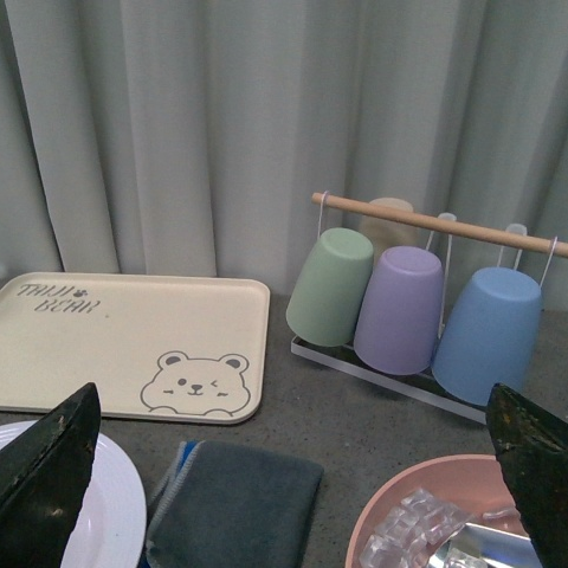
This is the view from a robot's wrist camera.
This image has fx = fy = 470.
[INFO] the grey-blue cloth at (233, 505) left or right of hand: left
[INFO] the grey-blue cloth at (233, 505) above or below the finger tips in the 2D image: below
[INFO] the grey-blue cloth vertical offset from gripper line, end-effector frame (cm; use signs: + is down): +26.3
